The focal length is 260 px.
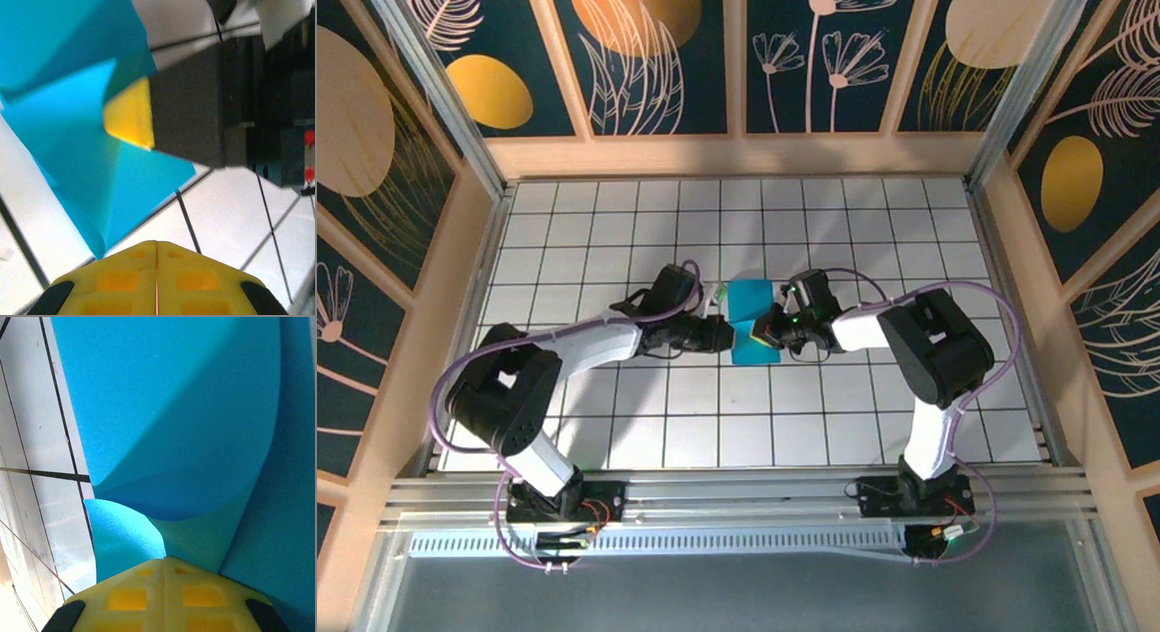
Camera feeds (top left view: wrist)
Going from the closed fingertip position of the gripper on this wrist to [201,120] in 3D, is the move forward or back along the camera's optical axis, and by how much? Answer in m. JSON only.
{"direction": "forward", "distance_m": 0.026}

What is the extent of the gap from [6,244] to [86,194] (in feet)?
0.144

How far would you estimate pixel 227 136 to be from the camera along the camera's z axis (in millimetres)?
123

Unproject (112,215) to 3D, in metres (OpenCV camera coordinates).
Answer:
(-0.027, 0.034, 0.153)

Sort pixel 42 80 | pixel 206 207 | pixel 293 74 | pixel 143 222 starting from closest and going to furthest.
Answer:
pixel 293 74
pixel 42 80
pixel 143 222
pixel 206 207

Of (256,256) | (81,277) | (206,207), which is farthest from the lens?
(256,256)

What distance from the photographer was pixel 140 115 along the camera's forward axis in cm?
12.4

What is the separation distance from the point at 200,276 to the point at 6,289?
0.099 meters

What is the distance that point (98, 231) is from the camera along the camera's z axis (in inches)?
5.72

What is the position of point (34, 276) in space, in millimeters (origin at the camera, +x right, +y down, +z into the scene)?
(-61, 59, 126)

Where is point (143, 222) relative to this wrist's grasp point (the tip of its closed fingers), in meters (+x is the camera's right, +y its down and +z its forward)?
(-0.009, 0.007, 0.075)

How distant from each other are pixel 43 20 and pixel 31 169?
7.5 cm

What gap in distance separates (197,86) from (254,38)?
0.034m

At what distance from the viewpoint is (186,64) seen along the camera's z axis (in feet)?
0.388

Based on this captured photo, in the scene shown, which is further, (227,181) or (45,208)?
(227,181)

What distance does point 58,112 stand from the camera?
0.132 m

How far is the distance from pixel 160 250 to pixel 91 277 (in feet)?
0.078

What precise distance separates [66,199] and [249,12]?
240 millimetres

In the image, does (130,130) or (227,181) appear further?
(227,181)

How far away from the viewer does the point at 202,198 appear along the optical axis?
204mm

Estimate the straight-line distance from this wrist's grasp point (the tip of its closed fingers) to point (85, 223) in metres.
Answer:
0.061

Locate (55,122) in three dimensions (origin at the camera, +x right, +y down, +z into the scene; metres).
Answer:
(-0.052, -0.018, 0.132)

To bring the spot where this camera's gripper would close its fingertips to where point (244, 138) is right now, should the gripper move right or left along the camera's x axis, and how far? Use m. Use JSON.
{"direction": "right", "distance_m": 0.042}

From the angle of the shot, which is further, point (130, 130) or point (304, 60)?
point (130, 130)

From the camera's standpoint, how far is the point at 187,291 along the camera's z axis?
0.060m

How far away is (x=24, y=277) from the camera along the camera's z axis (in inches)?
4.85

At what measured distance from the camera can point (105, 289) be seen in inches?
2.56
